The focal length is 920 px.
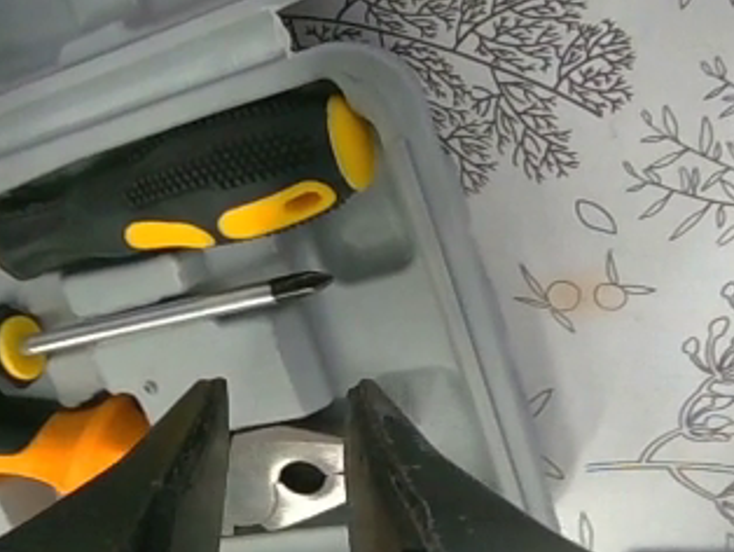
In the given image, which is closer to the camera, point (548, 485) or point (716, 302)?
point (716, 302)

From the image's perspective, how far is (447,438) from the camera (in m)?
0.186

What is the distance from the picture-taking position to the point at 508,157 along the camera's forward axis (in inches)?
7.09

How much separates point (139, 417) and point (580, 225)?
0.337ft

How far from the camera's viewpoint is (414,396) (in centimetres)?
18.6

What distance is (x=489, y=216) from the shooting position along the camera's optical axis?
0.609 ft

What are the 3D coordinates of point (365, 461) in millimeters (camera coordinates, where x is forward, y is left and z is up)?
(104, 0, -21)

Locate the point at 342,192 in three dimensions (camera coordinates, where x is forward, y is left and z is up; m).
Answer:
(0.164, 0.005, 0.015)

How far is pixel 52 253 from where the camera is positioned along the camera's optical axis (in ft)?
0.599

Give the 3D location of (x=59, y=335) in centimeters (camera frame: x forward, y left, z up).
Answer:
(19.3, 6.7, -1.3)

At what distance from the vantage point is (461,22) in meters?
0.172

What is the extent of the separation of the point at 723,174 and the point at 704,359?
0.038 metres

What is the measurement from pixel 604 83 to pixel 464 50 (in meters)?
0.026

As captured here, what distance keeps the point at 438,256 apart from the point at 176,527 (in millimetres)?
92

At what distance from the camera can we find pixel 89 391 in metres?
0.207

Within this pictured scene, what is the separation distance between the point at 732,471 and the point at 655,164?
0.222 ft

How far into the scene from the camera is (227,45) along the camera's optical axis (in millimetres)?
159

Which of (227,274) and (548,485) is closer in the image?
(227,274)

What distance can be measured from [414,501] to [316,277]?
0.282ft

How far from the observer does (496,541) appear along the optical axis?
0.082 metres
